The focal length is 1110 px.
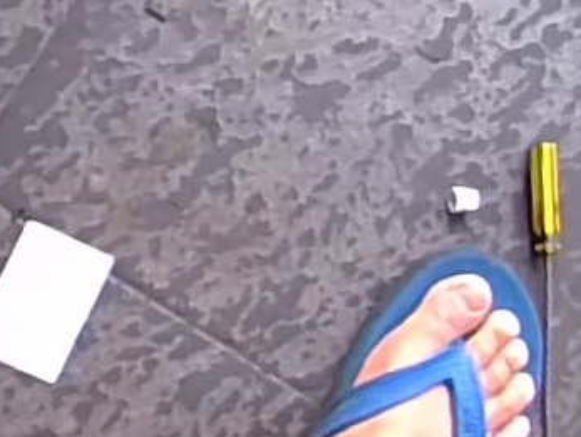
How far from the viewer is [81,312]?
24.13 inches

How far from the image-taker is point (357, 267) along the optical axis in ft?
2.087

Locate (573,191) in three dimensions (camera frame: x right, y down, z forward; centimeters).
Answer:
(16.7, -1.6, 65.4)

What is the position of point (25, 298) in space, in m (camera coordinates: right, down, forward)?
(-0.145, 0.044, 0.611)

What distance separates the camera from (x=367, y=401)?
1.934 feet

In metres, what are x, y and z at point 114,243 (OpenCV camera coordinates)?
(-0.097, 0.014, 0.616)

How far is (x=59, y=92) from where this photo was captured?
0.609m

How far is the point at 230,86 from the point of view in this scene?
0.621 m

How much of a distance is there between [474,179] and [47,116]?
0.245 meters

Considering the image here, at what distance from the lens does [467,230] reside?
2.118 ft

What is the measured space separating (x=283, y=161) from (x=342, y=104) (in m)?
0.047

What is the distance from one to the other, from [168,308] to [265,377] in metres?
0.067

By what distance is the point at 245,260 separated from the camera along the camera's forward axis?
2.063ft

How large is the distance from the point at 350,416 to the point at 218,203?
0.137 m

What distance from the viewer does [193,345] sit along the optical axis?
627 millimetres

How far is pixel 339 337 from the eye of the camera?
63.7 cm

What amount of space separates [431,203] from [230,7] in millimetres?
160

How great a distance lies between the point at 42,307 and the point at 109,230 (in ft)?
0.181
